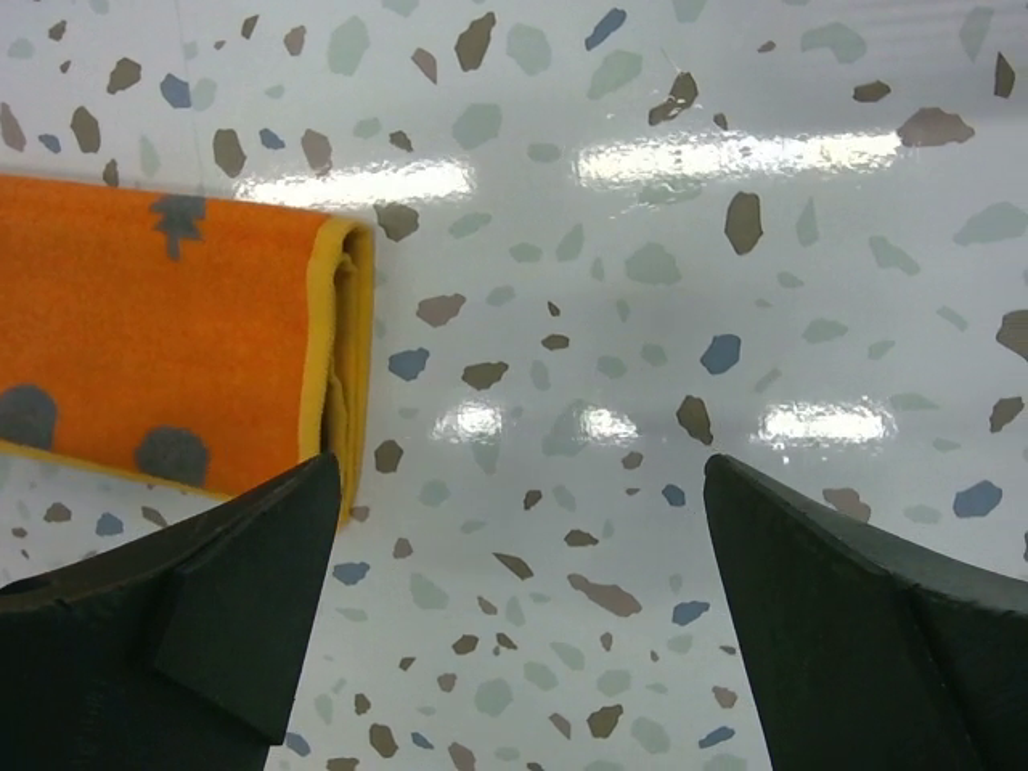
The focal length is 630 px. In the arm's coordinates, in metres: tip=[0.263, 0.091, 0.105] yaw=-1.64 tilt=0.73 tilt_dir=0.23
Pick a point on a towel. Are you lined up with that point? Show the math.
Towel: pixel (187, 333)
Spot straight below the gripper: (588, 398)
Offset right in the image ≈ -0.163 m
Offset up in the image ≈ 0.023 m
Image right, in the arm's axes = (cos(yaw), sin(yaw)) = (cos(-1.64), sin(-1.64)) = (-0.069, -0.998)
Image up, in the arm's axes = (-sin(yaw), cos(yaw)) = (0.998, -0.069)
Move = offset right × image right + offset up × image up = -0.163 × (-0.069, -0.998) + 0.023 × (0.998, -0.069) = (0.034, 0.161) m
New position = tip + move = (0.263, 0.091) + (0.034, 0.161) = (0.297, 0.252) m
Distance to move = √(0.034² + 0.161²) = 0.165 m
Lined up (within 0.02 m)? 0.165 ≥ 0.02, so no
